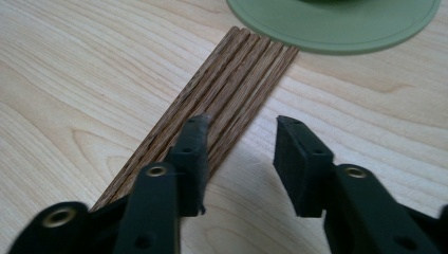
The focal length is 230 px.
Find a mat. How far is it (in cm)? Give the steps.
Pixel: (337, 26)
Endpoints: (249, 28), (424, 28)
Size in pixels = 424 − 249 = 175 px
True size ≈ 11.5 cm
Distance from the camera = focal length × true size / size in pixels = 230 × 11.5 / 175 = 15.1 cm
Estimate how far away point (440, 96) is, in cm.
13.1
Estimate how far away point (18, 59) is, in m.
0.167
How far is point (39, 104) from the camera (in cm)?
14.7
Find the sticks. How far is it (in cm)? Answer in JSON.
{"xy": [232, 74], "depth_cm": 14.2}
